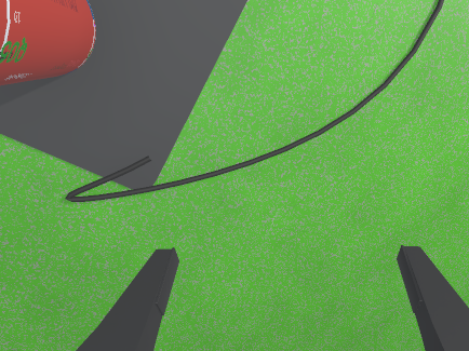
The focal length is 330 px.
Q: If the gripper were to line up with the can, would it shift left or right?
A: Left
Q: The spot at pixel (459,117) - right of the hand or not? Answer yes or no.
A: Yes
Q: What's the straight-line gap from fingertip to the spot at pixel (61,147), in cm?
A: 15.6 cm
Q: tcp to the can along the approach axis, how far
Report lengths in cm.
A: 1.2 cm
